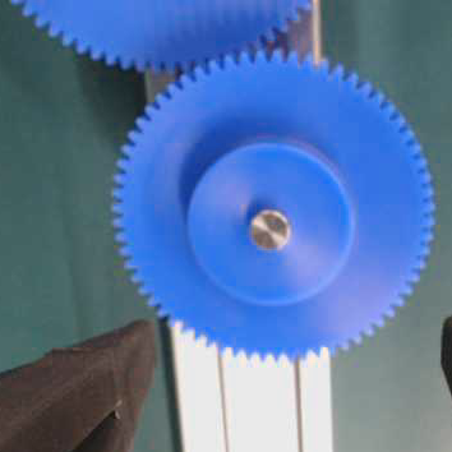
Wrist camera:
Input: Determine whether the shaft seen at (270,230) is narrower than 2.3 cm.
Options: No | Yes
Output: Yes
